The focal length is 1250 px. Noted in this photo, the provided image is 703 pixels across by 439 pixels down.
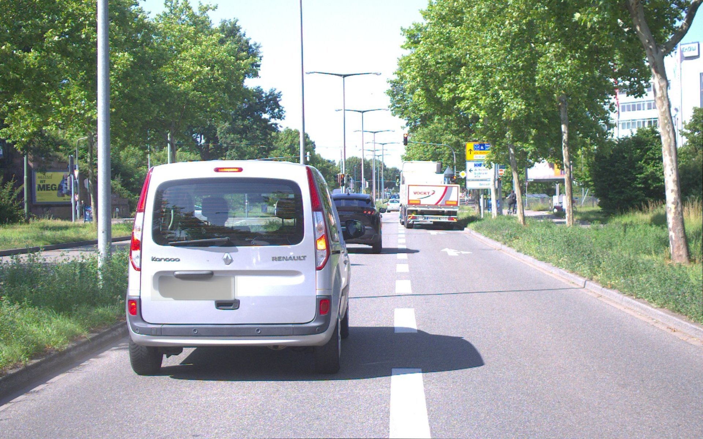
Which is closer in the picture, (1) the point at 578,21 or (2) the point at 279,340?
(2) the point at 279,340

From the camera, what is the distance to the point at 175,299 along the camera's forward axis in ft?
30.9

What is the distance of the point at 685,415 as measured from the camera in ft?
28.1

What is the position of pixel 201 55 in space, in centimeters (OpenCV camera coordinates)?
(-794, -855, 6744)

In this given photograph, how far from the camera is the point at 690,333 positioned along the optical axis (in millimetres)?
13730

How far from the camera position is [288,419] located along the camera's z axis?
8497mm

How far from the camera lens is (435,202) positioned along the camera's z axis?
198 ft

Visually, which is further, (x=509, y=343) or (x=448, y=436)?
(x=509, y=343)

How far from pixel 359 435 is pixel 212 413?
127 centimetres

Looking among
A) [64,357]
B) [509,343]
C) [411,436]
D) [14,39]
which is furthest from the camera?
[14,39]

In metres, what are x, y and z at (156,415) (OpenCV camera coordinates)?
(-1.32, 1.36, 8.60)

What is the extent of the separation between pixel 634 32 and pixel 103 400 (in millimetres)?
19606

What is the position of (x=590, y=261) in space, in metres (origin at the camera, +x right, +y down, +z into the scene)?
(4.47, 0.85, 23.21)

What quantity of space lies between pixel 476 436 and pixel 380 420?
0.81 metres

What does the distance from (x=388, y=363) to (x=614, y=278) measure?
9455 millimetres

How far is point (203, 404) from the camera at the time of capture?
29.7 ft

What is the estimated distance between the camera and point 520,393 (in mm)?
9531

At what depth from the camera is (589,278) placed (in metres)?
21.6

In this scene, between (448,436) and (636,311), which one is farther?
(636,311)

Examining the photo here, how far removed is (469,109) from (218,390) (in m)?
70.7

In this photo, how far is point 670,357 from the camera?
1172 cm

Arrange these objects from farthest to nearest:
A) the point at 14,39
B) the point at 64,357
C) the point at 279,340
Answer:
the point at 14,39, the point at 64,357, the point at 279,340

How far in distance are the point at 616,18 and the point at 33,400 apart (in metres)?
16.5
